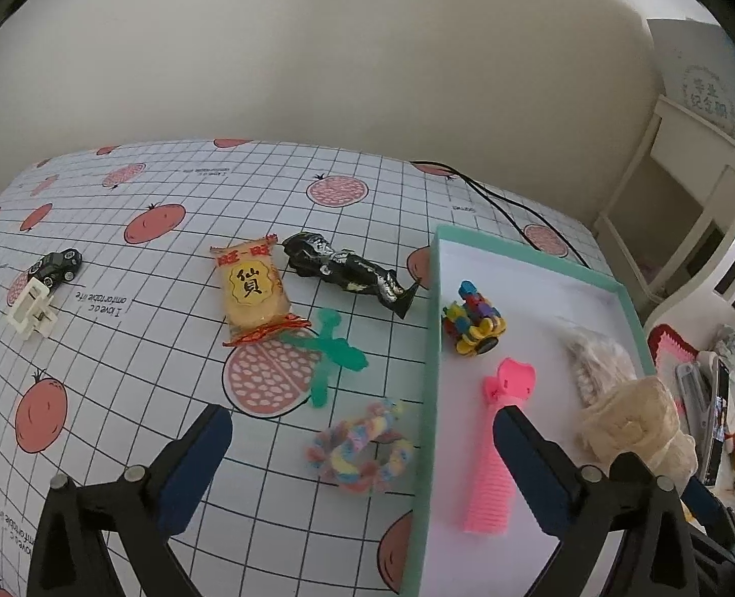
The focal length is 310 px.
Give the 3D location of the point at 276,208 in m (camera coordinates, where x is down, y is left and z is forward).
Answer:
(-0.091, 0.090, 0.294)

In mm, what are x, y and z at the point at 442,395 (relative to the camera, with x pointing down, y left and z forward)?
(62, -49, 192)

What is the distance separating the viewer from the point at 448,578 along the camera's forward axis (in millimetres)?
116

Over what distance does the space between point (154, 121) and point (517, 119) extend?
65.4cm

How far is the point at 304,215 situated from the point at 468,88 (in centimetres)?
33.0

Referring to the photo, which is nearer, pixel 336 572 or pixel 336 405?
pixel 336 572

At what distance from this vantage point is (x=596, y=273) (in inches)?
10.47

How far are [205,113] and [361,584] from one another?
0.648m

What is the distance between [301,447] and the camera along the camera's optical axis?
0.520ft

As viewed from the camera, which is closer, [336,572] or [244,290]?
[336,572]

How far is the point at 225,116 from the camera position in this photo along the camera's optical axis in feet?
1.441

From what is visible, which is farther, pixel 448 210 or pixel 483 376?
pixel 448 210

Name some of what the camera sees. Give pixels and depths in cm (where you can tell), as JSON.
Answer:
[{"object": "small black car", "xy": [55, 267]}, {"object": "white clip", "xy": [30, 310]}, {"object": "pastel braided ring", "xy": [362, 452]}, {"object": "snack packet", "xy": [253, 287], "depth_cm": 19.4}, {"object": "tabletop", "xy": [109, 416], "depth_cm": 14.0}, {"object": "tray", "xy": [425, 376]}]

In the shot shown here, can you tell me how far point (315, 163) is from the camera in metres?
0.365

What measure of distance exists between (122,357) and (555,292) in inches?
14.86

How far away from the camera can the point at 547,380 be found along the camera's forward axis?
20.6 centimetres

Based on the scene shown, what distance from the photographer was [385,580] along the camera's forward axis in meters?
0.114

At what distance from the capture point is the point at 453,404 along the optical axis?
7.40 inches
